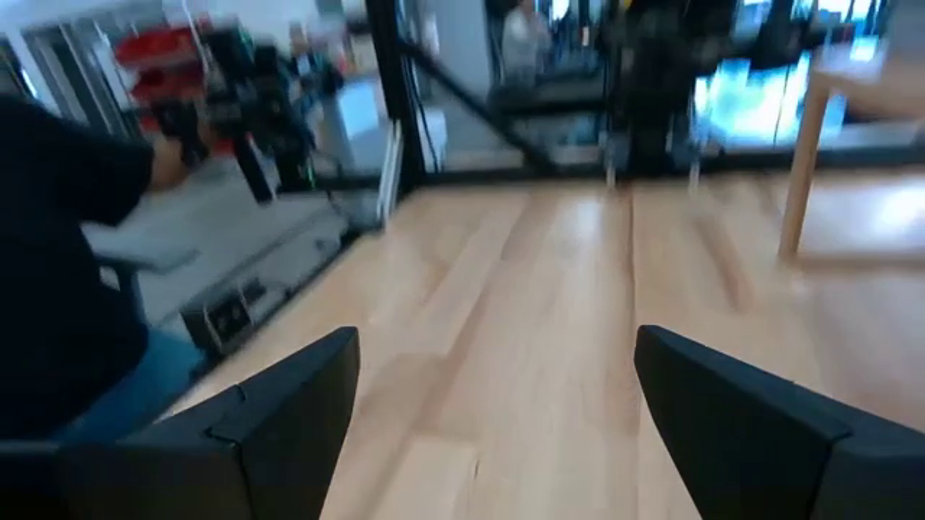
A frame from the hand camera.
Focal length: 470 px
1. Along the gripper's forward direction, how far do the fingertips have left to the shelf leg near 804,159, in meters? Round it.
0.29
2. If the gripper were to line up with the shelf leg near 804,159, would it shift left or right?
right
